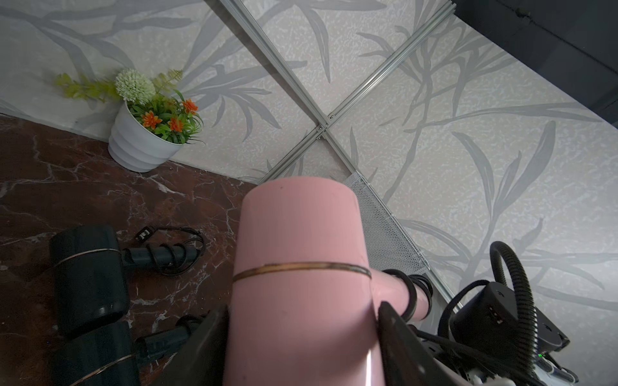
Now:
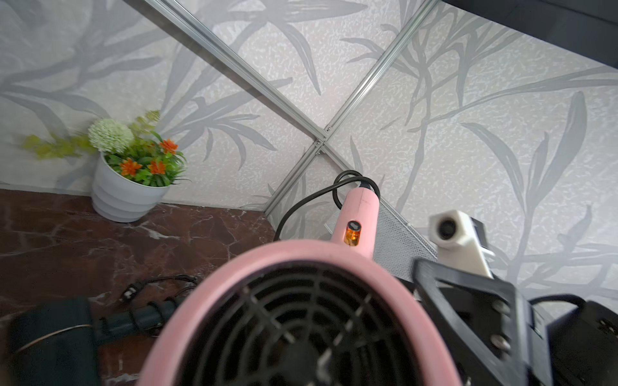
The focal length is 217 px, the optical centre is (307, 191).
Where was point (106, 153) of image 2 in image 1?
[130, 103]
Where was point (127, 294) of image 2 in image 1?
[142, 235]
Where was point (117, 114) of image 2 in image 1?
[142, 67]
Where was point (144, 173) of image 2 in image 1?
[163, 127]
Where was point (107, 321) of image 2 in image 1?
[131, 252]
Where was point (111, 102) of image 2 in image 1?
[138, 54]
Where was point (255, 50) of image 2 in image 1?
[278, 29]
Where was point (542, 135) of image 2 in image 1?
[517, 153]
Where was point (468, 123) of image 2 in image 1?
[458, 132]
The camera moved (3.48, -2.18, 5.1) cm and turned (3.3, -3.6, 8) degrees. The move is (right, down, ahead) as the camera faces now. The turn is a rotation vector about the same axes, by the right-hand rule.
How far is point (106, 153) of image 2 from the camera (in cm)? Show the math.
Same point in image 1: (130, 103)
Lens distortion: small
With the camera's turn undone = (130, 103) rotated by (-3.3, 3.6, -8) degrees = (146, 144)
Parallax in x = 146 - 106 = 40 px
Pixels from centre = 146 - 307 = -161 px
Depth = (focal length * move right - pixels from centre * move ahead) / parallax = (217 * 3.48 - (-161) * 5.1) / 40 = (755.16 - (-821.1)) / 40 = 1576.26 / 40 = 39.4 cm
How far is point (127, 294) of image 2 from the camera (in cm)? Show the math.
Same point in image 1: (142, 235)
Lens distortion: small, but non-square pixels can throw off triangulation
Depth by eye: about 35.4 cm
